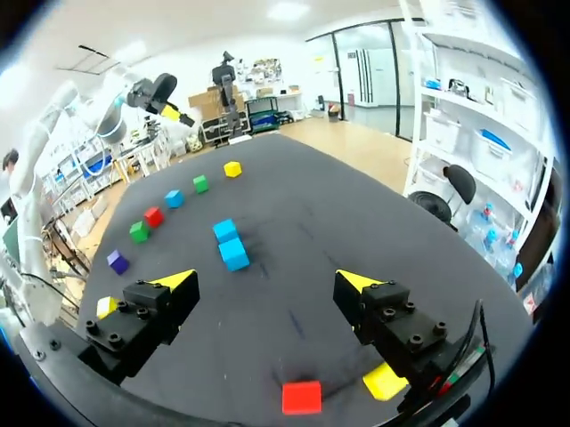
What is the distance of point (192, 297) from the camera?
9.0 centimetres

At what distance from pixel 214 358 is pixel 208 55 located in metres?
4.63

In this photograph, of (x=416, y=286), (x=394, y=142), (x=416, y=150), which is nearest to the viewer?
(x=416, y=286)

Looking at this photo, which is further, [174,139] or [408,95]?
[174,139]

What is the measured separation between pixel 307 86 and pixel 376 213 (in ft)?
16.57

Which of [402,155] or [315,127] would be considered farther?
[315,127]

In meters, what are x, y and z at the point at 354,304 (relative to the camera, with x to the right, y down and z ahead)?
(0.038, 0.045, 0.073)

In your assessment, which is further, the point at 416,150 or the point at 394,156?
the point at 394,156

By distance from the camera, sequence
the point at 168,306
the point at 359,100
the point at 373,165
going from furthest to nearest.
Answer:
the point at 359,100 > the point at 373,165 > the point at 168,306

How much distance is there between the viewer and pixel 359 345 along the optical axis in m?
0.14

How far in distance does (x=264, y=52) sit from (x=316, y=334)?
16.204 ft

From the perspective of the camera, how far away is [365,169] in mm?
1967

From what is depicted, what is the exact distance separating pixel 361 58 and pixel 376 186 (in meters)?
4.02

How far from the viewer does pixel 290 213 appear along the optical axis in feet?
1.07

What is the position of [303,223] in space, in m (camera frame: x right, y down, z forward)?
(0.049, 0.026, 0.299)

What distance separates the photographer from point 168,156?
3.10 meters

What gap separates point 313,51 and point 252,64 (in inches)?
65.88

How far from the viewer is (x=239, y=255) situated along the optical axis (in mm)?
231

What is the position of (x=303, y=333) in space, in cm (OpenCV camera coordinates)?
(3.1, 13.0, 16.2)

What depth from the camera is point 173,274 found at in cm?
24.5

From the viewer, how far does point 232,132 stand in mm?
2460

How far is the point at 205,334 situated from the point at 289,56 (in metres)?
5.20

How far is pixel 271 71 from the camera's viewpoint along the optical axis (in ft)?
11.99
